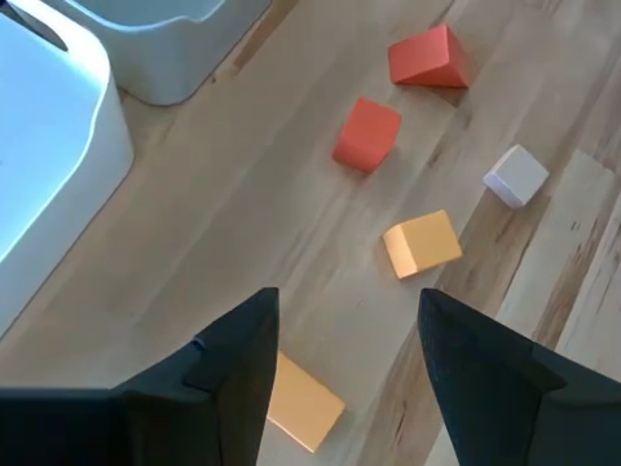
Up or down in the image: which way must the orange block at x=427, y=58 move to reach the plain light-wood cube at x=514, y=180?
A. up
B. down
-> B.
right or left: where does the plain wood cube at x=304, y=407 have to go to get to the plain light-wood cube at x=514, y=180?
A. right
B. left
-> A.
Where is the plain wood cube at x=304, y=407 vertically in the frame compared to the plain light-wood cube at x=514, y=180, up or down?
A. up
B. down
-> B.
Is the plain wood cube at x=304, y=407 found to the left or right of the orange block at x=427, y=58 in this wrist-cam image?
A. right
B. left
-> B.
In terms of width, is the plain light-wood cube at x=514, y=180 larger than 17 millimeters?
A. Yes
B. No
-> A.
